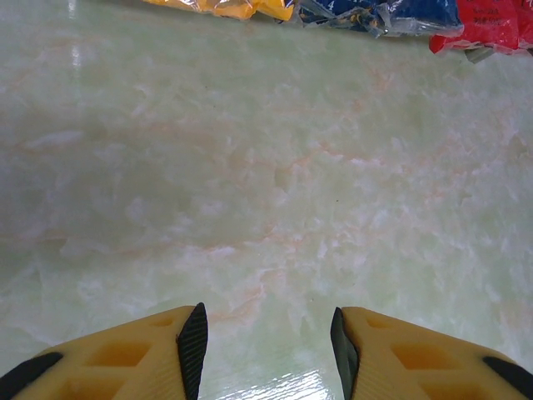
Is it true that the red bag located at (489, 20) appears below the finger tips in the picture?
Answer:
No.
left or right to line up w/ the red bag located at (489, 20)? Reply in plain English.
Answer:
In the photo, the red bag located at (489, 20) is found to the right of the gripper.
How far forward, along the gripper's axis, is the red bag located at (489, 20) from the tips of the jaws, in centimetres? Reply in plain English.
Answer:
In the pointing direction, the distance still to close between the jaws and the red bag located at (489, 20) is 23.8 centimetres.
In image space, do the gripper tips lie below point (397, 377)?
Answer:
No.
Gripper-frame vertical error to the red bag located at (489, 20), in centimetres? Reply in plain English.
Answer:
The TCP, moving up or down in gripper coordinates to center on the red bag located at (489, 20), needs to go 7.1 centimetres up.
